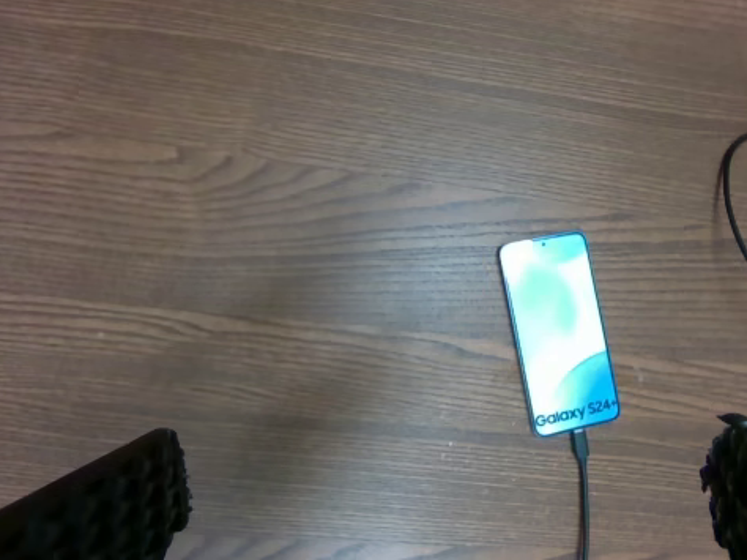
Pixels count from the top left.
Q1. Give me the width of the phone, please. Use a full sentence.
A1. The width across the phone works out to 0.074 m.

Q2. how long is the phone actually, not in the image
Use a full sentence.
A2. The overall length of the phone works out to 0.157 m.

